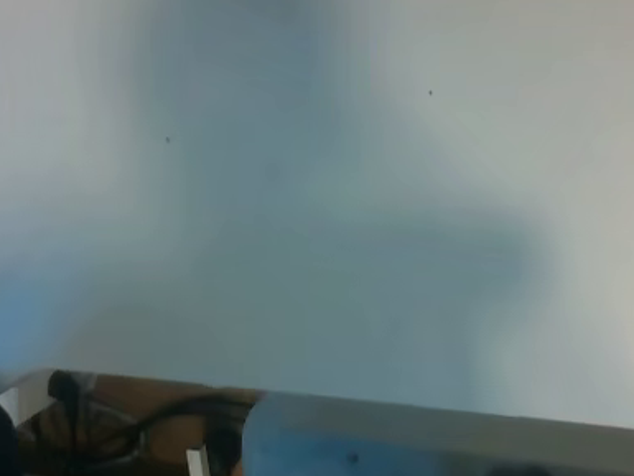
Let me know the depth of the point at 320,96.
roughly 0.374 metres

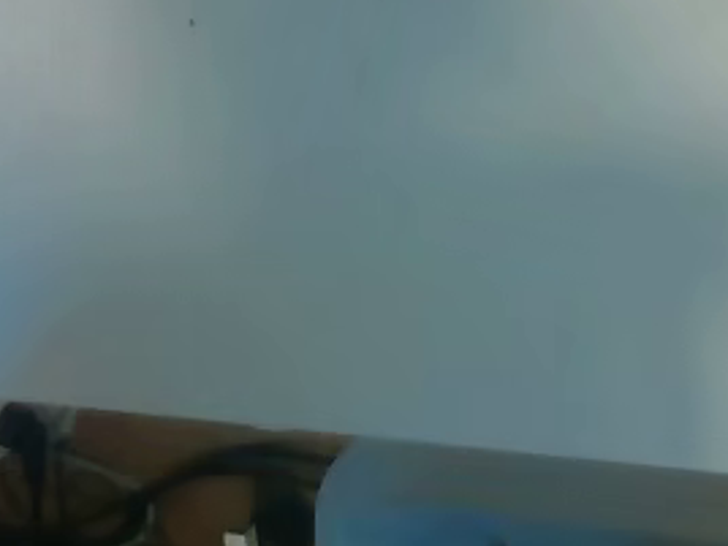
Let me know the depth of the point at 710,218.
roughly 0.350 metres

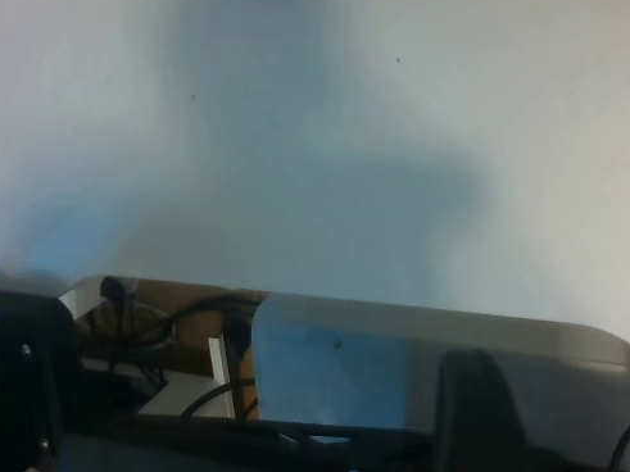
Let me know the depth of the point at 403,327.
roughly 0.385 metres

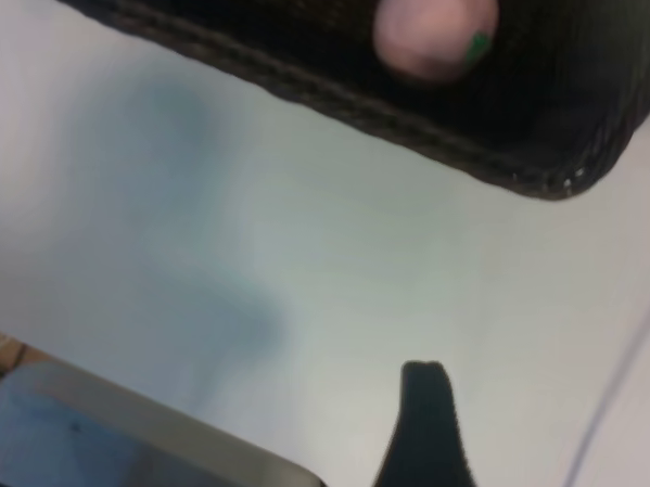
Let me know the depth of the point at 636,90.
roughly 0.244 metres

